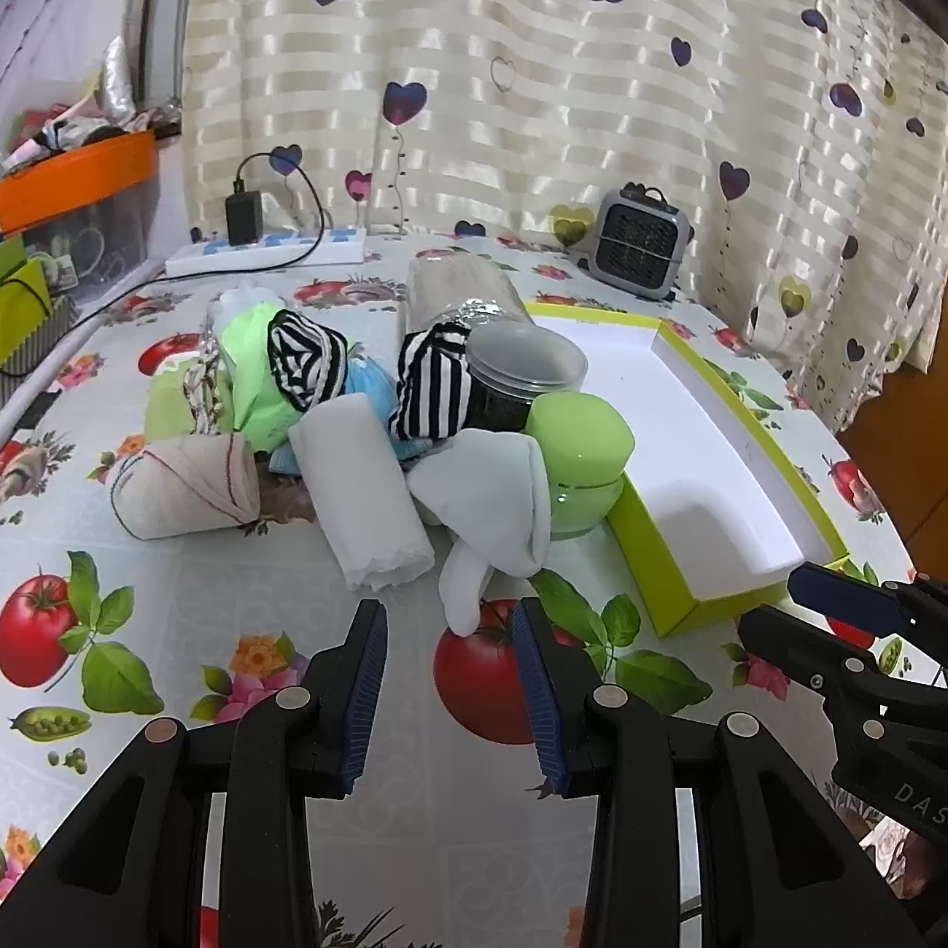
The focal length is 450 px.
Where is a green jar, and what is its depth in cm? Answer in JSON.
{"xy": [583, 436], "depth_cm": 19.2}
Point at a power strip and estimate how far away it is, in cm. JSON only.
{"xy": [344, 245], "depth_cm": 45.8}
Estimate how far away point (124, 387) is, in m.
0.284
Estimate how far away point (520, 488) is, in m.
0.186
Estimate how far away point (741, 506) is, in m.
0.259
